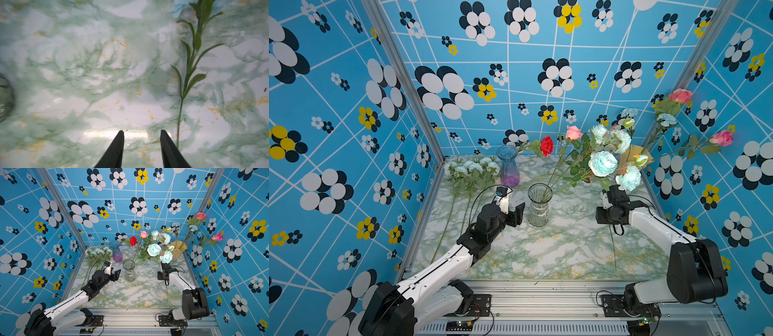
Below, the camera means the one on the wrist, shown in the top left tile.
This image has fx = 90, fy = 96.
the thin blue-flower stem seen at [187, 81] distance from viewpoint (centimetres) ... 14.8
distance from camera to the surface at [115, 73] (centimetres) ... 15.6
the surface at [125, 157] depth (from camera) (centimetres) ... 16.0
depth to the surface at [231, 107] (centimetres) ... 15.0
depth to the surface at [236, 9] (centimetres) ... 14.4
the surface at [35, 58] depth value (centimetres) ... 16.1
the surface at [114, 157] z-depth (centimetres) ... 6.2
